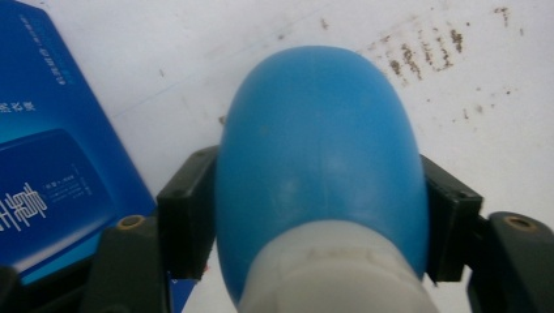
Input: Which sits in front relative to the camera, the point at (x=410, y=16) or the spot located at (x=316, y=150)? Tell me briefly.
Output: The spot located at (x=316, y=150).
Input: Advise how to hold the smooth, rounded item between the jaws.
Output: Grip it evenly from both sides with gentle pressure so it doesn't slip.
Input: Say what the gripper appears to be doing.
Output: Gripping a rounded object
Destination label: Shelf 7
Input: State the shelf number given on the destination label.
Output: The label says shelf 7.
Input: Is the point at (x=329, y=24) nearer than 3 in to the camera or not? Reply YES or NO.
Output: NO.
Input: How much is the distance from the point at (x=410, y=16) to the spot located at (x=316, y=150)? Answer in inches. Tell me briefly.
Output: It comes to 7.1 in.
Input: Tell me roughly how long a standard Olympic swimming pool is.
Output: An Olympic swimming pool is 50 metres long.
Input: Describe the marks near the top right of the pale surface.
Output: Small dark brown specks and smudges
